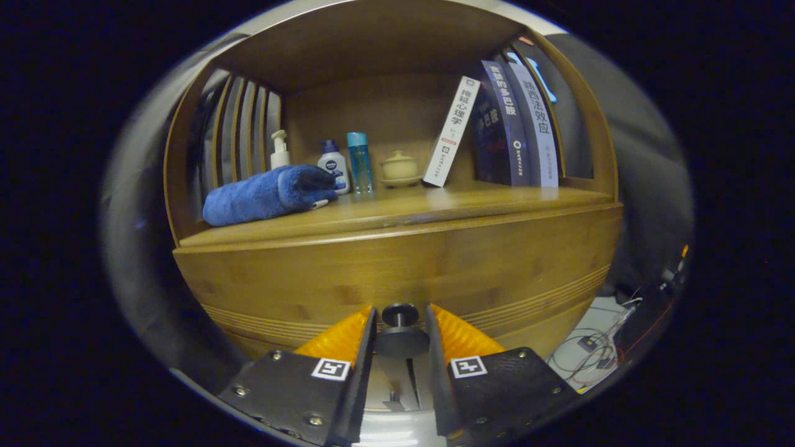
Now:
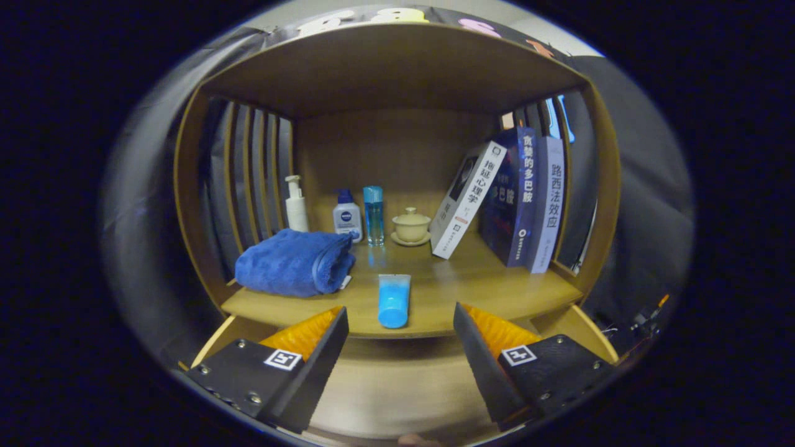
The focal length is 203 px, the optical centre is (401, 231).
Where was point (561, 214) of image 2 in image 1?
[551, 125]
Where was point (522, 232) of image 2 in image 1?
[516, 144]
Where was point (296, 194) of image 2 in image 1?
[281, 148]
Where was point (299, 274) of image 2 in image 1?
[262, 187]
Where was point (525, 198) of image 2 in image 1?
[509, 111]
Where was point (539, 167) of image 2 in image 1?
[513, 86]
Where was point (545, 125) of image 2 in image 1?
[508, 59]
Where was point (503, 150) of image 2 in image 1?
[476, 82]
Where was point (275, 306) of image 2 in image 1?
[235, 230]
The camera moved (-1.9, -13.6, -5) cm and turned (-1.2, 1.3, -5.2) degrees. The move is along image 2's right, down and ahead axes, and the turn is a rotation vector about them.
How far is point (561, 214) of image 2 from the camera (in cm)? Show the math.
Same point in image 1: (551, 125)
Lens distortion: too large to triangulate
Depth ≈ 25.4 cm
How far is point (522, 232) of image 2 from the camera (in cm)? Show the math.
Same point in image 1: (516, 144)
Lens distortion: too large to triangulate
Depth ≈ 28.8 cm
